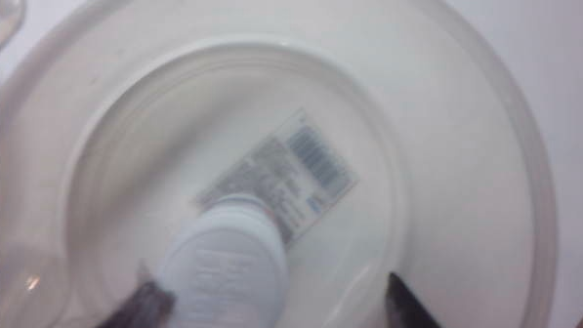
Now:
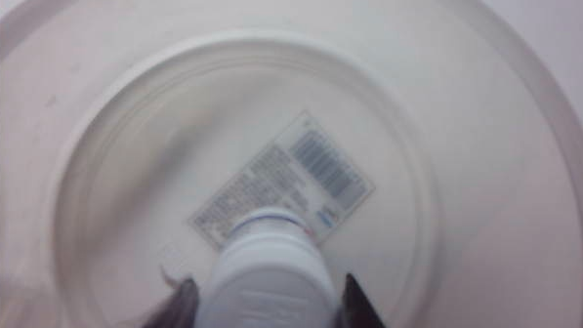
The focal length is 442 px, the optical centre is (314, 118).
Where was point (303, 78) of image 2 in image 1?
[300, 80]
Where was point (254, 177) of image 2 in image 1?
[254, 165]
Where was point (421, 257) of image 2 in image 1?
[395, 243]
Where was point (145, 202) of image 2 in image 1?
[156, 182]
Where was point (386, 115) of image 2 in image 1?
[370, 117]
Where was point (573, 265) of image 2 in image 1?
[521, 256]
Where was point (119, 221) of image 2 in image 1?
[130, 198]
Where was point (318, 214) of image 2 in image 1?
[308, 200]
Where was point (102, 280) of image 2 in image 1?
[110, 252]
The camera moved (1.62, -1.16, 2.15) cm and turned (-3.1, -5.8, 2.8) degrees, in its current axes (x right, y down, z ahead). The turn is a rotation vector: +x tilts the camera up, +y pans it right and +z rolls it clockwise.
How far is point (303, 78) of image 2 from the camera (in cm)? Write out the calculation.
Same point in image 1: (300, 80)
Lens distortion: small
Without the rotation = (300, 80) rotated by (3.1, 5.8, -2.8) degrees = (342, 55)
Parallax in x = 342 - 303 = 39 px
Pixels from centre = 342 - 314 = 28 px
Depth = (focal length · move right - pixels from centre · move ahead) / parallax = (442 · 1.62 - 28 · 2.15) / 39 = (716.04 - 60.2) / 39 = 655.84 / 39 = 16.8 cm
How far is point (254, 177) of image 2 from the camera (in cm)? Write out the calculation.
Same point in image 1: (254, 165)
Lens distortion: small
Without the rotation = (254, 165) rotated by (3.1, 5.8, -2.8) degrees = (301, 142)
Parallax in x = 301 - 254 = 47 px
Pixels from centre = 301 - 314 = -13 px
Depth = (focal length · move right - pixels from centre · move ahead) / parallax = (442 · 1.62 - (-13) · 2.15) / 47 = (716.04 - (-27.95)) / 47 = 743.99 / 47 = 15.8 cm
